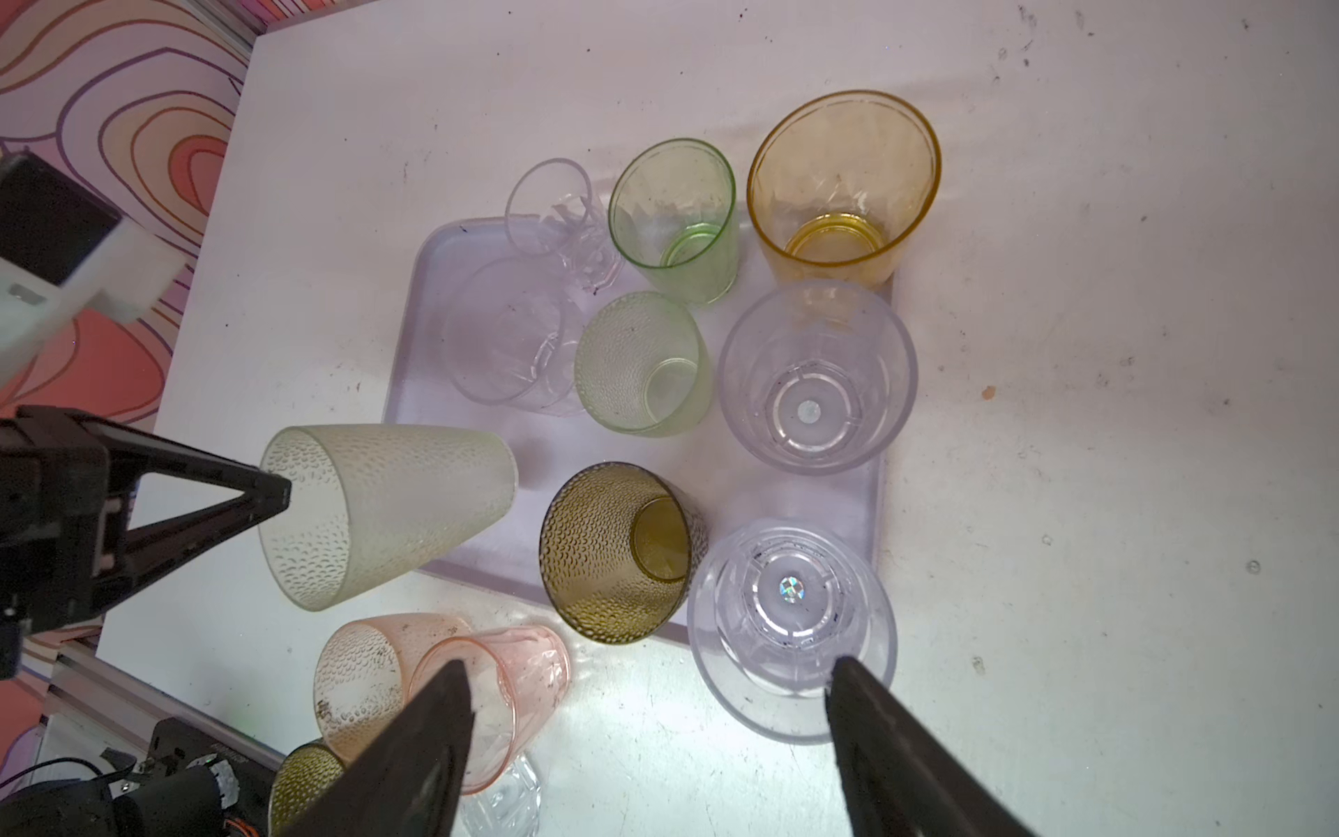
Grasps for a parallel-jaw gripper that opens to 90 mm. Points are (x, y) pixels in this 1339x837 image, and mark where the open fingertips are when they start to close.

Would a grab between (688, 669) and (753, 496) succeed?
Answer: Yes

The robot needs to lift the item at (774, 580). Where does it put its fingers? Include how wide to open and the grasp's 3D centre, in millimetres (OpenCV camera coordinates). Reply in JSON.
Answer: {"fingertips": [[681, 665], [739, 490]], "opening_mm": 84, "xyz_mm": [33, 74, 229]}

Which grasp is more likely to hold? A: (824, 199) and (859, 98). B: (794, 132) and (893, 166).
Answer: A

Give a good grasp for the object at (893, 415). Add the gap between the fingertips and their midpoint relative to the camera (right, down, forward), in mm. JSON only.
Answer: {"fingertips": [[748, 296], [907, 303]], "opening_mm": 75, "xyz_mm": [91, -55, 236]}

